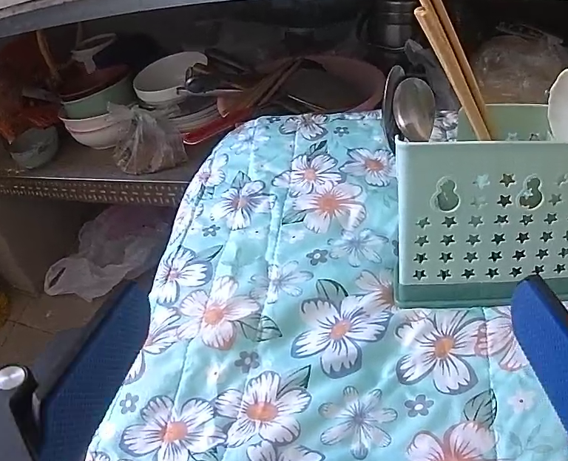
[INFO] green utensil caddy pixel: column 521, row 217
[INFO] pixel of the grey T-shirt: not visible
